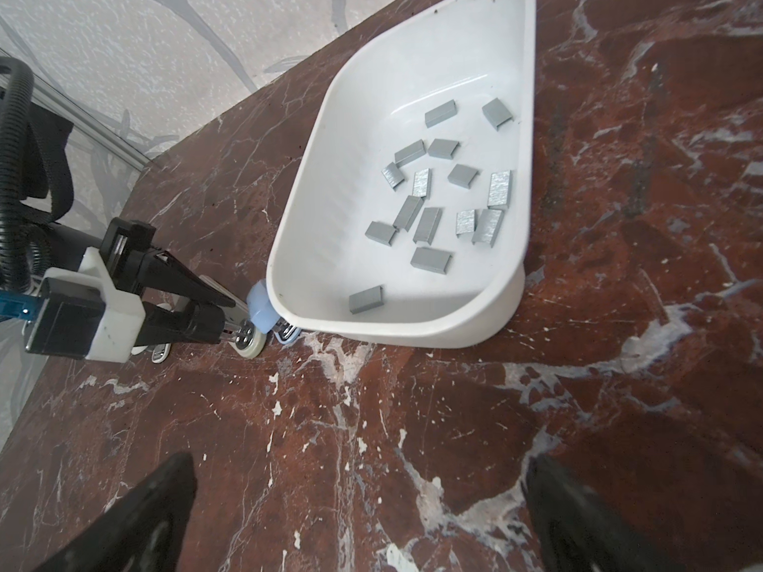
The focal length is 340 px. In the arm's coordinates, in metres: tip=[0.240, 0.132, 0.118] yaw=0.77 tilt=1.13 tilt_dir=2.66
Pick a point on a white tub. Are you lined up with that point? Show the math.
White tub: pixel (299, 193)
Going straight down, the gripper lands at: (471, 484)
Gap right in the image ≈ -0.076 m
Gap up in the image ≈ 0.179 m
Image right, in the arm's axes = (cos(yaw), sin(yaw)) = (cos(0.77), sin(0.77)) = (0.718, 0.696)
Image up, in the arm's axes = (-sin(yaw), cos(yaw)) = (-0.696, 0.718)
Move = gap right × image right + gap up × image up = -0.076 × (0.718, 0.696) + 0.179 × (-0.696, 0.718) = (-0.179, 0.076) m
Target = tip + move = (0.240, 0.132) + (-0.179, 0.076) = (0.061, 0.208) m
Length of the move = √((-0.179)² + 0.076²) = 0.194 m
Lined up (within 0.02 m)? 0.194 ≥ 0.02, so no
